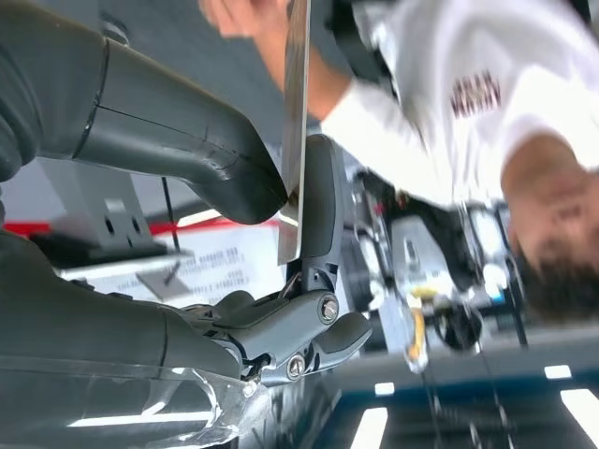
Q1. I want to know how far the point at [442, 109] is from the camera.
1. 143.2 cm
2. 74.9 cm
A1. 2.

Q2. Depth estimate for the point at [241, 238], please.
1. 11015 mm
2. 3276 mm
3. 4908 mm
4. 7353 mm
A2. 3.

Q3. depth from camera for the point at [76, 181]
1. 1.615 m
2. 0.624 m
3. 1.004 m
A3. 3.

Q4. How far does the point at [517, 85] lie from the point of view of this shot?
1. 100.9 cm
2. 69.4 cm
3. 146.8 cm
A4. 2.

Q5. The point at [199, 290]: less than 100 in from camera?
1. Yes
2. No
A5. 2.

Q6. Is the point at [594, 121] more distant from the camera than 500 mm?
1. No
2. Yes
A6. 2.

